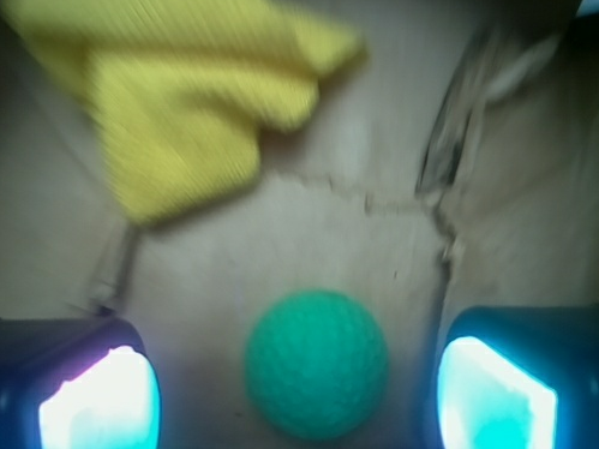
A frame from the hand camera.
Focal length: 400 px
Prompt: Can you estimate how wide the ball actually is? Answer in millimetres.
Response: ~37 millimetres

Prompt: Can you tell how far the ball is from the camera? Answer in millimetres.
Response: ~96 millimetres

Prompt: how far apart the ball at (317,364) and the cloth at (177,81)
Answer in millimetres.
Response: ~78 millimetres

